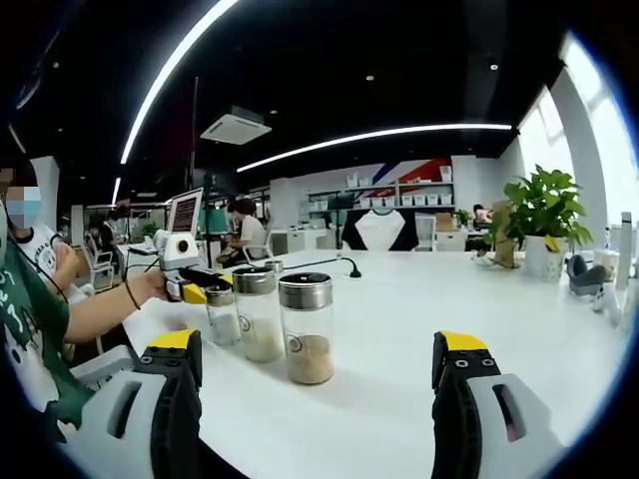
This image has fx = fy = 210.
Checking: how far is the point at (383, 127) from my camera right now?
A. 199 centimetres
B. 353 centimetres
B. 353 centimetres
The short bottle @ (221, 314) is how far from the camera?
A. 27 centimetres
B. 13 centimetres
C. 7 centimetres
A. 27 centimetres
Compute the depth of the point at (311, 341) in camera coordinates.
A. 27 centimetres
B. 19 centimetres
B. 19 centimetres
What's the spatial distance between the point at (433, 231) and the short bottle @ (221, 314)?
A. 265 centimetres
B. 399 centimetres
A. 265 centimetres
Estimate, in the real 3D scene, the distance from the point at (342, 415) to the point at (482, 129).
A. 515 centimetres
B. 366 centimetres
A. 515 centimetres
Depth of the point at (407, 205) from the viewer?
A. 472 centimetres
B. 241 centimetres
A. 472 centimetres
Figure out the depth difference between the point at (482, 129) and the closer point at (342, 415)
A. 283 centimetres
B. 184 centimetres
A. 283 centimetres
is the point at (433, 231) nearer to camera compared to the point at (191, 244)
A. No
B. Yes
A. No
